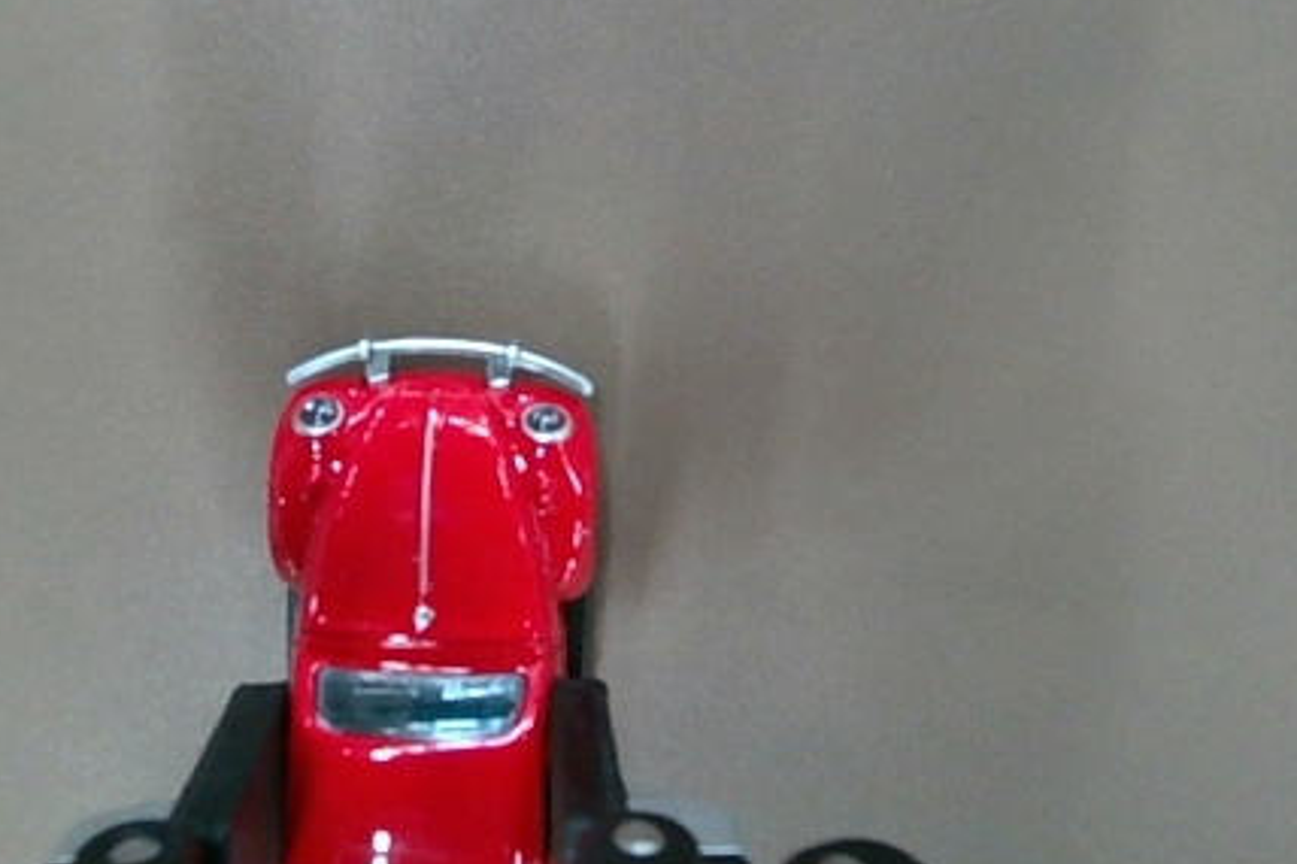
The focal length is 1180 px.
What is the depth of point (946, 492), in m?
0.172
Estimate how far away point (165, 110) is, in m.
0.168
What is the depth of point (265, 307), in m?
0.172
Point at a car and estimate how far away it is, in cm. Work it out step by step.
Location: (434, 459)
Edge pixels: (292, 677), (559, 677)
Size in pixels = 559 - 292 = 267 px
Actual size ~ 3.2 cm
Distance = focal length * actual size / size in pixels = 1180 * 3.2 / 267 = 14.1 cm
